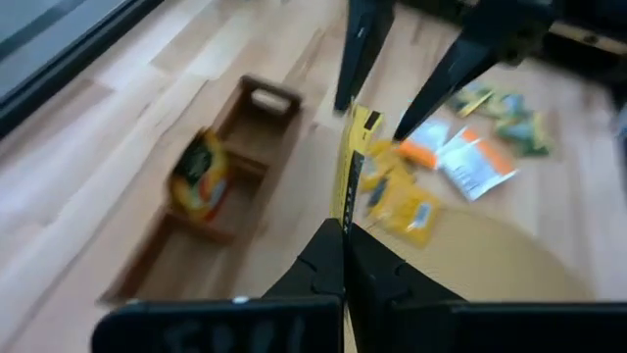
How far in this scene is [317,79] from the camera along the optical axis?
17.28 inches

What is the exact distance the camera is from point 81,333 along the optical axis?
0.254 metres

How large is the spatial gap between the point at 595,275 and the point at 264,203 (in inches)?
15.59

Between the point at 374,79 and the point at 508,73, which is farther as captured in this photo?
the point at 508,73

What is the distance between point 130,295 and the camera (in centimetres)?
25.5

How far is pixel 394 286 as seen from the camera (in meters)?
0.064

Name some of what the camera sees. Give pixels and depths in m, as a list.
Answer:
- tray (240, 201): 0.328 m

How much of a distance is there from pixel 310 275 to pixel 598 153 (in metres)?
0.593

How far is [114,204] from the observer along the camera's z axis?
30.7 centimetres

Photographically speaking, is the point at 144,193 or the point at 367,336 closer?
the point at 367,336

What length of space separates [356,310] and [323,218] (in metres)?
0.258

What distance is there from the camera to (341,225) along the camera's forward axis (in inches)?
3.98

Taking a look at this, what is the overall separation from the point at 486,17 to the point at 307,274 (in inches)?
5.44

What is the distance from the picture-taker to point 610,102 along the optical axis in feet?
1.774

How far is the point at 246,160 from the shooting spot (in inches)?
12.30

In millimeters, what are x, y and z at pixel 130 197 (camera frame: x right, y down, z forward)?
(-185, 18, 313)

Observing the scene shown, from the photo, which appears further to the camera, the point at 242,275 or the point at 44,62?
the point at 44,62

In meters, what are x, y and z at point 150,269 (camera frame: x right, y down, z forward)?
(-0.146, 0.079, 0.277)
